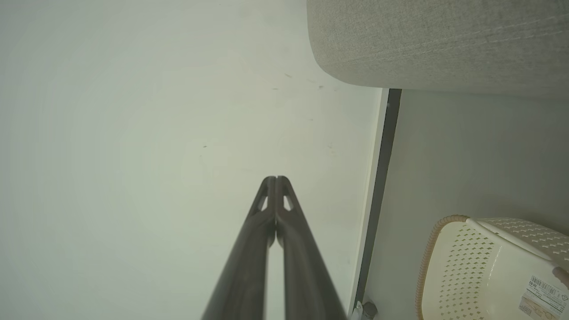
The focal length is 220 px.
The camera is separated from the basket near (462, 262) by 43.1 cm.
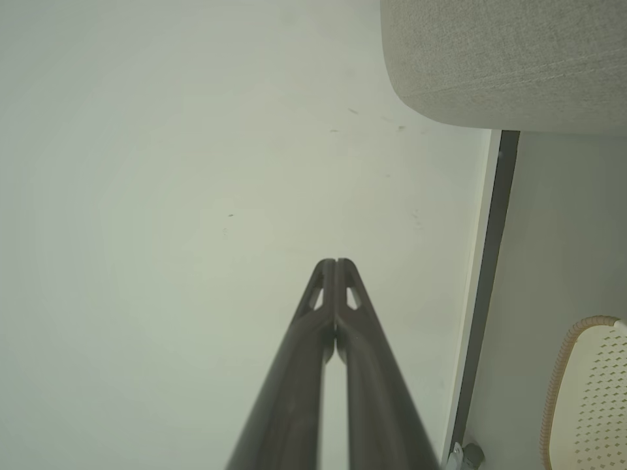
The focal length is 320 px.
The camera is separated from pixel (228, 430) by 88.4 cm.
